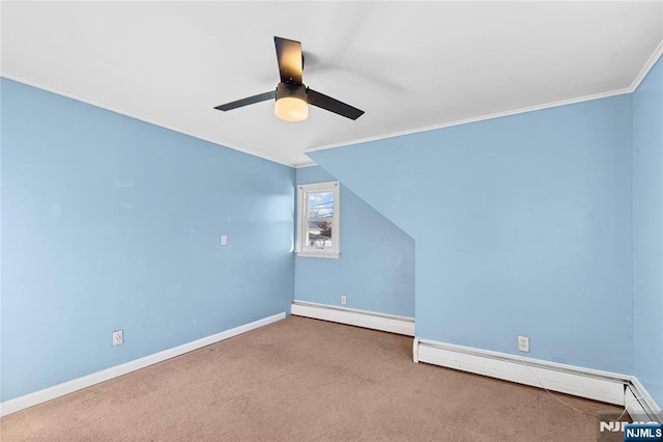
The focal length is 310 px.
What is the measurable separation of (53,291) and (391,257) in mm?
3423

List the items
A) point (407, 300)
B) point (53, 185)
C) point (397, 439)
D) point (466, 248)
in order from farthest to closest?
point (407, 300) > point (466, 248) > point (53, 185) > point (397, 439)

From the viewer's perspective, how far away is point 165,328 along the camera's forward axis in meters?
3.14

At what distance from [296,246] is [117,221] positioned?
2589mm

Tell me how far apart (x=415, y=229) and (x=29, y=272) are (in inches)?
129

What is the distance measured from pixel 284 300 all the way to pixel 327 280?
74cm

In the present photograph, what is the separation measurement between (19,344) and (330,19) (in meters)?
3.01

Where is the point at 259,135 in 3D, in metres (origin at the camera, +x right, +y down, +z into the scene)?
(-0.81, -0.96, 3.47)

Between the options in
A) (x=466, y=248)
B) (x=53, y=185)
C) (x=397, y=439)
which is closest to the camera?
(x=397, y=439)

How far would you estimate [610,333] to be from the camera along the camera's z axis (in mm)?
2381

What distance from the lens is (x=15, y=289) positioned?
220 cm

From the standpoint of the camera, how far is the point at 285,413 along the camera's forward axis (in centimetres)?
220

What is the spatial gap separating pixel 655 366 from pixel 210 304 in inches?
151

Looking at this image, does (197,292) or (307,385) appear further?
(197,292)

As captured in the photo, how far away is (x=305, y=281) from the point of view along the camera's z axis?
4816mm

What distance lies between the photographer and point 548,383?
8.32ft

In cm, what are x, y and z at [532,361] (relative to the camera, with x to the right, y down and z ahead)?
(171, 119, 262)

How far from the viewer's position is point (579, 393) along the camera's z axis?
2418 mm

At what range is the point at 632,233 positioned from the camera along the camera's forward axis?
2324 mm

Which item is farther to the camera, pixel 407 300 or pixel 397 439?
pixel 407 300

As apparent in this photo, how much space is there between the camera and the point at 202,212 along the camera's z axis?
3557 millimetres

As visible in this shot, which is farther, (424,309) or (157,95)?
(424,309)

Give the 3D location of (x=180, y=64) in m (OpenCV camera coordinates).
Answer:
(-0.99, -1.02, 2.03)
